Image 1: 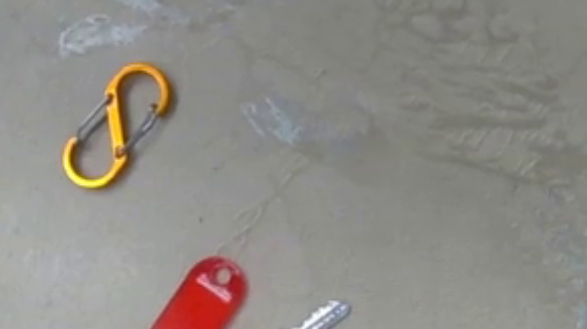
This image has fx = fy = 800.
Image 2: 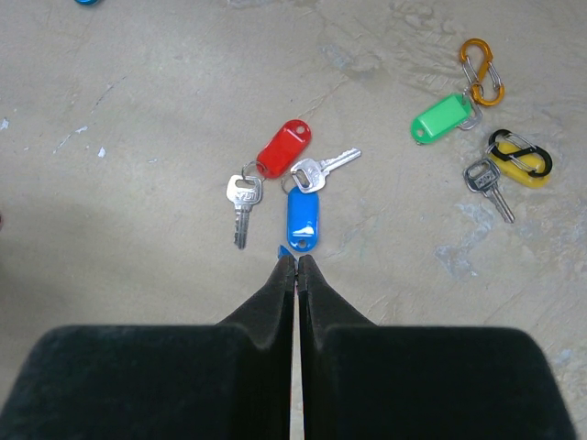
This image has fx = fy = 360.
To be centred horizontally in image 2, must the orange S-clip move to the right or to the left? Left
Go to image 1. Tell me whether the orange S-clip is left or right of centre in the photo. Left
